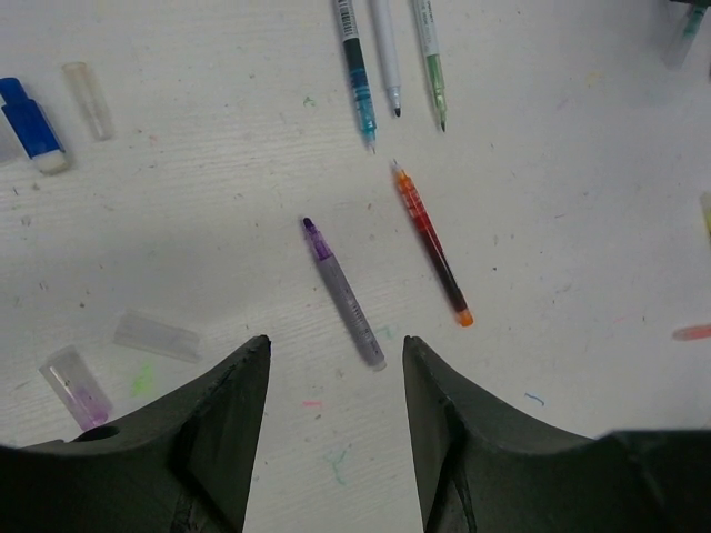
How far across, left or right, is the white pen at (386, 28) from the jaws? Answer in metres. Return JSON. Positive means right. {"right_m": 0.023}
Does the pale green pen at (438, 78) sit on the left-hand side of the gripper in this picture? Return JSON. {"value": false}
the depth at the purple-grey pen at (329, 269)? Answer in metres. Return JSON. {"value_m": 0.257}
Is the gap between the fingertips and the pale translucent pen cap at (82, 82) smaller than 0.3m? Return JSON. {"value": true}
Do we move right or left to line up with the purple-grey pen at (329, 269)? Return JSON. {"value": "left"}
